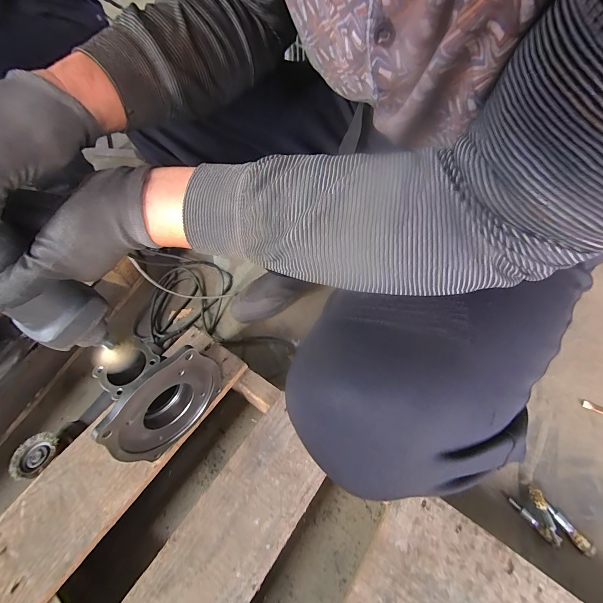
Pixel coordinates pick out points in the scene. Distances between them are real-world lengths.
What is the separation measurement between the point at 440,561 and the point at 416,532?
0.114ft

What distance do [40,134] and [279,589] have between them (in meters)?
0.592

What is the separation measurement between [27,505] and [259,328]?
451mm

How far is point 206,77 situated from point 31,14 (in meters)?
0.821

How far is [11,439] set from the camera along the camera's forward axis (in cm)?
59.0

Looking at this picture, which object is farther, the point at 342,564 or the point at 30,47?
the point at 30,47

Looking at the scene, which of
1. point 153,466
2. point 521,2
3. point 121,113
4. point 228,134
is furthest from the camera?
point 153,466

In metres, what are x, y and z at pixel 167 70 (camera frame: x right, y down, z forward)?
(-0.117, -0.201, 0.267)

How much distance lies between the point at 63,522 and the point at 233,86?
0.584 metres

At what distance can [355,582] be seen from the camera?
35.6 centimetres

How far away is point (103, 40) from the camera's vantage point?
243 mm

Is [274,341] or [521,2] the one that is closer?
[521,2]

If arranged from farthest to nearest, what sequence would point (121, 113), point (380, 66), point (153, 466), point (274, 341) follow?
point (274, 341)
point (153, 466)
point (121, 113)
point (380, 66)

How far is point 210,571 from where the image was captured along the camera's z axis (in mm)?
368

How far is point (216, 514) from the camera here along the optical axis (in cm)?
40.3

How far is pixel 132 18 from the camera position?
0.250 metres

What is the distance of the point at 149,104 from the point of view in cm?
27.3

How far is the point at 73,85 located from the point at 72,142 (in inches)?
1.54

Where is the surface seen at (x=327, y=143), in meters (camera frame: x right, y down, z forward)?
(0.036, -0.218, 0.422)

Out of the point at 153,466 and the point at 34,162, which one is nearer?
the point at 34,162

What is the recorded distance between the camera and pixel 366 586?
35.3cm

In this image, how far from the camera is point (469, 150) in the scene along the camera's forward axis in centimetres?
17.9

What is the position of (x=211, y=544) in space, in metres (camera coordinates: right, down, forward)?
(-0.112, 0.304, 0.383)
